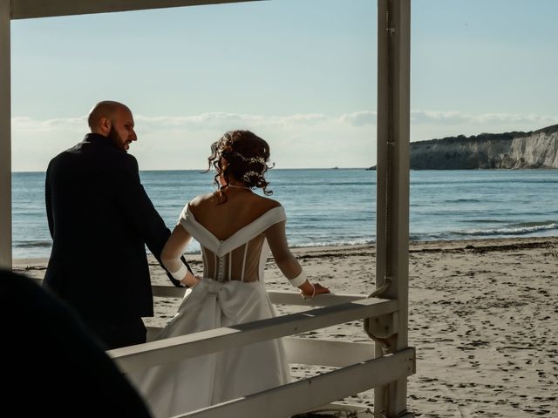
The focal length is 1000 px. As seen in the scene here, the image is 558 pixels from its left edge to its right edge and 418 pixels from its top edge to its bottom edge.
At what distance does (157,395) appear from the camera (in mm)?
3857

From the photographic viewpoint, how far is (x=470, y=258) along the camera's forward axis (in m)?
19.5

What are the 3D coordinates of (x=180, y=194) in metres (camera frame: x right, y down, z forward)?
(-4.76, -0.70, 48.47)

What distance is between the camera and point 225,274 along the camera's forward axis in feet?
13.4

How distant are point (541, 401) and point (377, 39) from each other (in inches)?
147

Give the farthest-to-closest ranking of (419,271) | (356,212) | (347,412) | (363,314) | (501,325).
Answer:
(356,212) → (419,271) → (501,325) → (347,412) → (363,314)

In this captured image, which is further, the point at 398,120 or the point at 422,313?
the point at 422,313

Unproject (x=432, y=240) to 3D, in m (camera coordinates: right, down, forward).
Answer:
(4.61, 0.96, 30.06)

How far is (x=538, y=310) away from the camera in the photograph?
1191 cm

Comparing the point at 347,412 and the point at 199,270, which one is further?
the point at 199,270

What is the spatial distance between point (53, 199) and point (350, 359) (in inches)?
52.2

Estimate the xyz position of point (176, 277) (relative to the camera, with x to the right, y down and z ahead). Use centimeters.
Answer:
(-42, 28, 410)

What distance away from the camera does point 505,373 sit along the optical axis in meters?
7.91

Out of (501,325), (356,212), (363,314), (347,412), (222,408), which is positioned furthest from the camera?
(356,212)

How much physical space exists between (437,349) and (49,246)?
22.5 meters

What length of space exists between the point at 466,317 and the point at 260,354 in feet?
26.3

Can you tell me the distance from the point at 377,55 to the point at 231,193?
81 centimetres

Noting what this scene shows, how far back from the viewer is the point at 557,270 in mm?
16672

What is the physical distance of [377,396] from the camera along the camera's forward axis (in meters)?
3.85

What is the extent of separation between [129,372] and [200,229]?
5.45 ft

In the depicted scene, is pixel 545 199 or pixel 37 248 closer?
pixel 37 248

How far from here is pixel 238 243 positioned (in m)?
3.97

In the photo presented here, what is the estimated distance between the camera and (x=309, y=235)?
33.6 m
